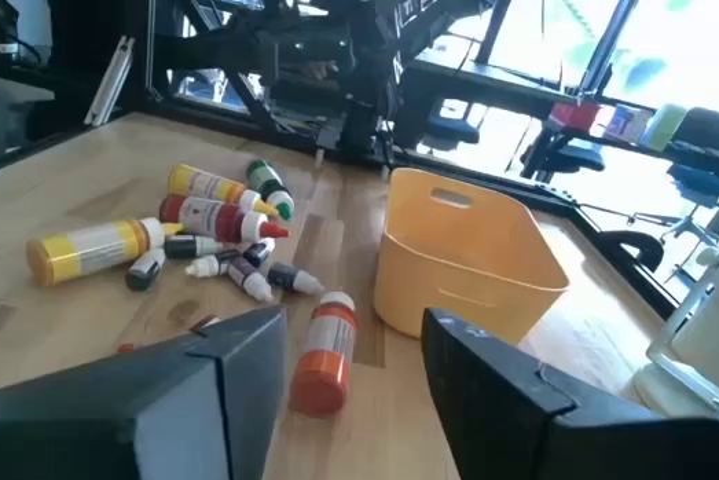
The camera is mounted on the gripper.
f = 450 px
**Question:** If this were one lens of a stereo pair, which would show the smaller disparity between left and right images: the orange-capped bottle seen at <319, 383> or the green bottle seen at <264, 180>?
**Answer:** the green bottle

**Question:** Judging by the camera image, is 'the gripper is not to the right of the green bottle seen at <264, 180>' false or true?
**Answer:** false

**Question:** If detections are sorted by top-left-origin y in ascending order, which comes first, the green bottle seen at <264, 180> or the orange-capped bottle seen at <319, 383>?
**Answer:** the green bottle

